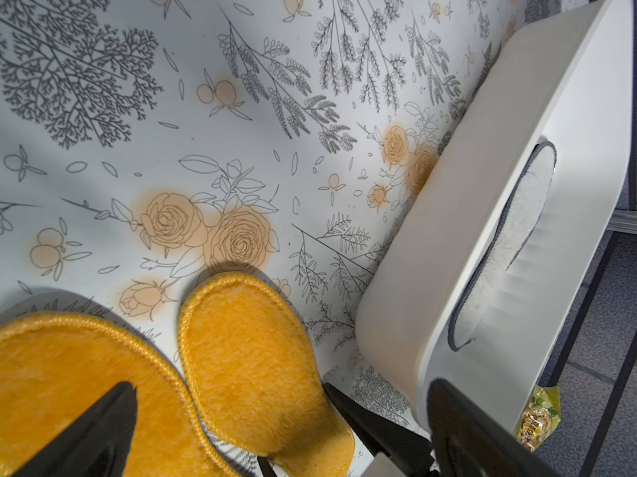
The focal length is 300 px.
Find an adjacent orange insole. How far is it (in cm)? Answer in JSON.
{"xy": [245, 348], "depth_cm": 18.5}
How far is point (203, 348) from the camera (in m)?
0.171
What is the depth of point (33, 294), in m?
0.127
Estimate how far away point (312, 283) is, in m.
0.212
